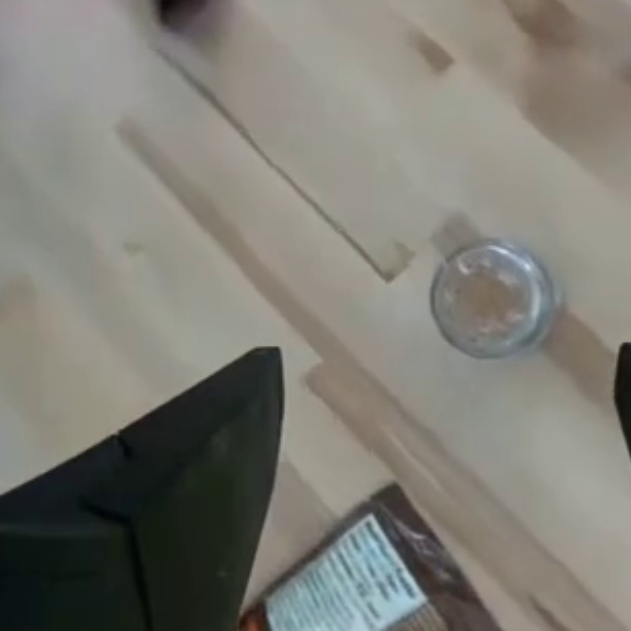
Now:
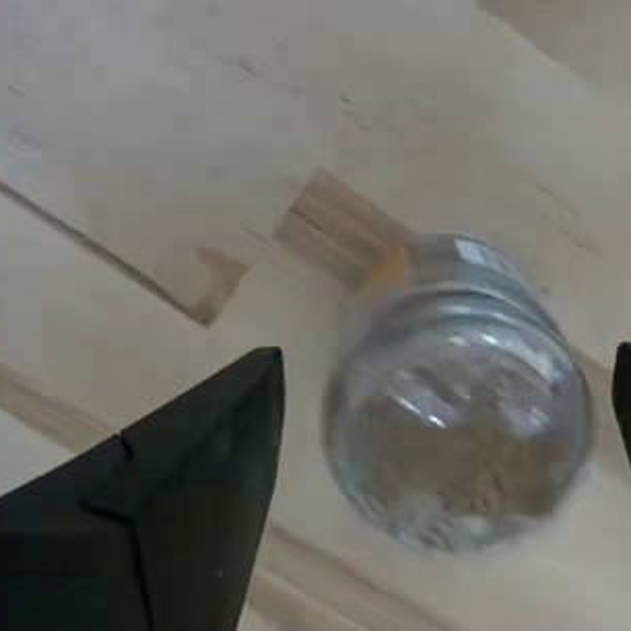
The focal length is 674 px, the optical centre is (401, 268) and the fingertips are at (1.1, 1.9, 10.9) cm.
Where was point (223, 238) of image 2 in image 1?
[406, 238]
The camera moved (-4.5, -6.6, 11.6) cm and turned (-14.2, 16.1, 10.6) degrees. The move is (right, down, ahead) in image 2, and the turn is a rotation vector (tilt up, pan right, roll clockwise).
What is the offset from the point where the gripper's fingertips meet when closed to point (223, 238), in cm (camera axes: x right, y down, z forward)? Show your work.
In image 1: (406, 238)
Lens distortion: small
With the camera's turn undone = (406, 238) rotated by (14.2, -16.1, -10.6) degrees = (185, 78)
Disparity in y = 78 - 238 = -160 px
Pixels from centre = 78 - 268 = -190 px
Depth = (focal length × move down - pixels from centre × move ahead) / disparity = (674 × (-6.6) - (-190) × 11.6) / (-160) = (-4448.4 - (-2204)) / (-160) = -2244.4 / (-160) = 14.0 cm
Right of the camera = (x - centre x) × depth / focal length = (223 - 401) × 14.0 / 674 = -3.7 cm
Down from the camera = (y - centre y) × depth / focal length = (238 - 268) × 14.0 / 674 = -0.6 cm
From the fingertips = (right, down, depth) - fingertips = (-3.7, -0.6, 14.0) - (1.1, 1.9, 10.9) = (-4.8, -2.5, 3.1) cm
If I closed now, would that point be between the fingertips? no
